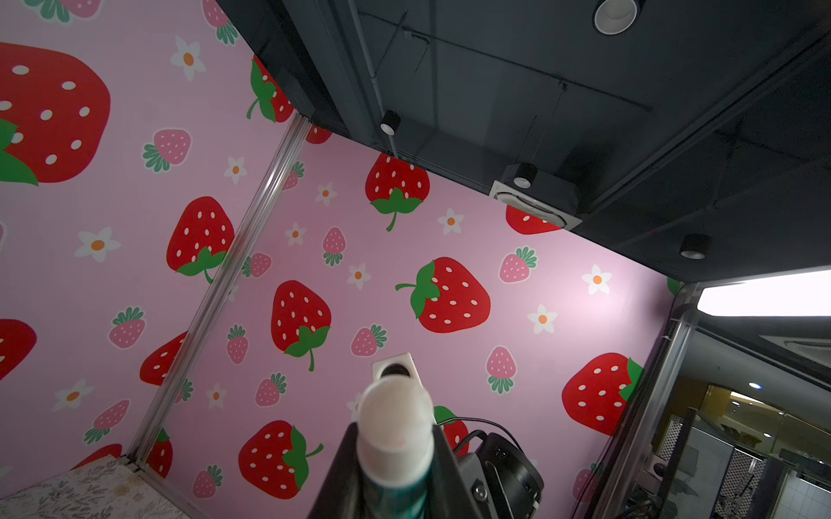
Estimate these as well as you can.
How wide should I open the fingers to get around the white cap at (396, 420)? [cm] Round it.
Close to 2 cm.
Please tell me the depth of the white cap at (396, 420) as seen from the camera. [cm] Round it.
Around 7 cm.
